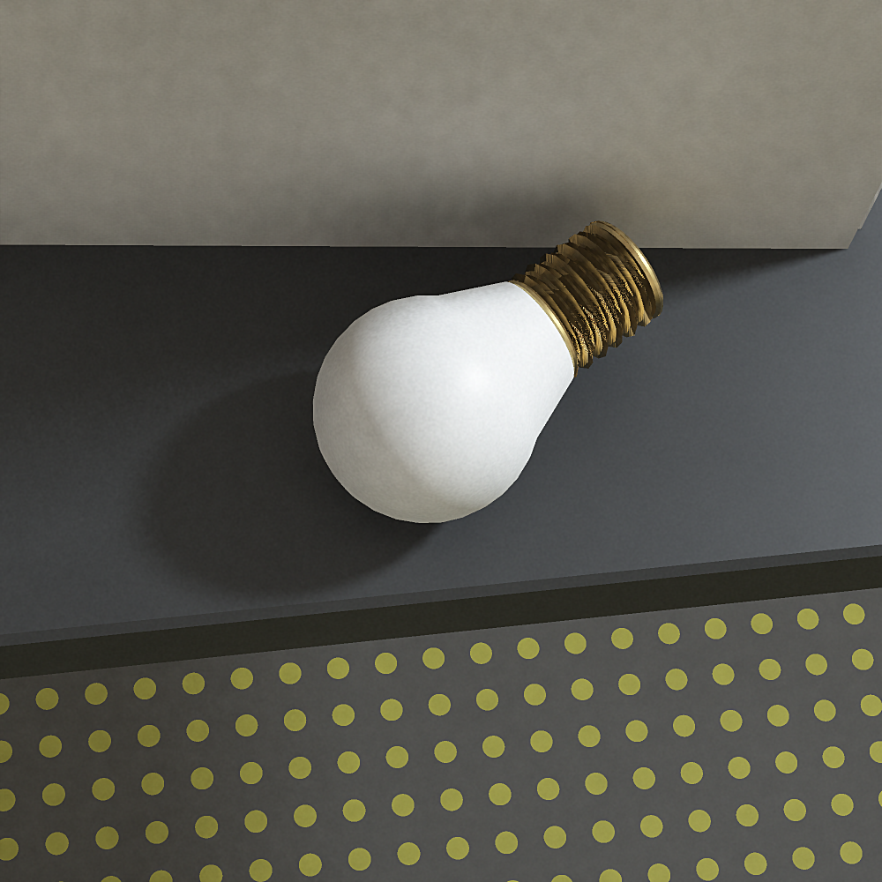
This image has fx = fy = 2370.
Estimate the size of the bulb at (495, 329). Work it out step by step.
True span: about 8.1 cm
Endpoints: (351, 495), (586, 225)
Apparent span = sqrt((586 - 351)^2 + (495 - 225)^2) = 358 px
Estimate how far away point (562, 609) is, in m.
0.53
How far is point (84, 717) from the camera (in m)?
1.38
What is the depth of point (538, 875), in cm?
136.5
